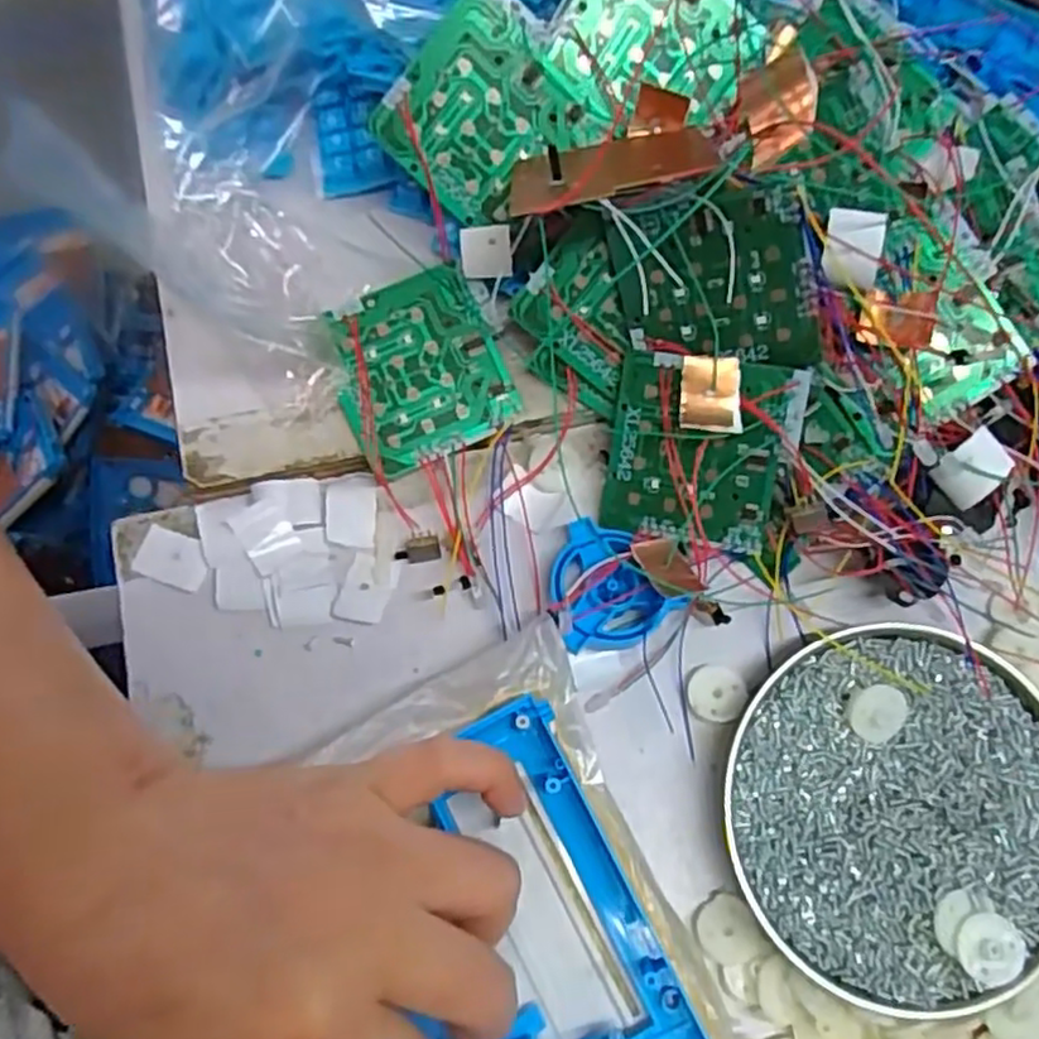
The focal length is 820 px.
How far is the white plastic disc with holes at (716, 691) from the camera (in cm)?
33.0
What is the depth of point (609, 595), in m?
0.32
